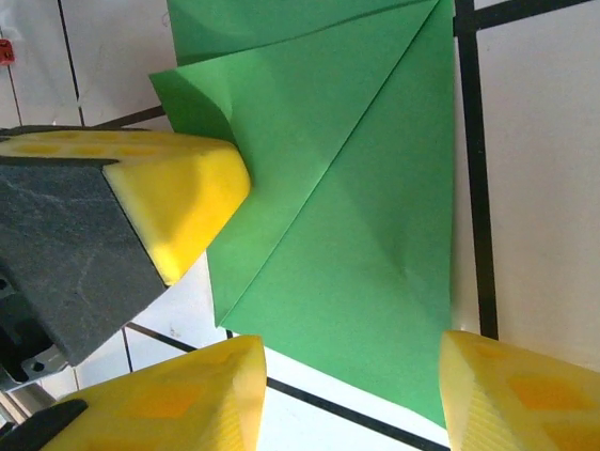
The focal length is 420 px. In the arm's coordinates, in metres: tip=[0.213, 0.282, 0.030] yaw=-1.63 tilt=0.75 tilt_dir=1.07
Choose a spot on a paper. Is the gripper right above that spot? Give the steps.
Paper: pixel (321, 39)
Spot straight below the gripper: (398, 325)
Gap right in the picture ≈ -0.021 m
Gap up in the picture ≈ 0.073 m
Picture right, in the arm's axes = (cos(yaw), sin(yaw)) = (cos(-1.63), sin(-1.63)) = (-0.059, -0.998)
Picture up, in the arm's axes = (-sin(yaw), cos(yaw)) = (0.998, -0.059)
Move = gap right × picture right + gap up × picture up = -0.021 × (-0.059, -0.998) + 0.073 × (0.998, -0.059) = (0.074, 0.017) m
Goal = tip + move = (0.213, 0.282) + (0.074, 0.017) = (0.287, 0.299) m
Length of the move = √(0.074² + 0.017²) = 0.076 m
Lined up (within 0.02 m)? 0.076 ≥ 0.02, so no
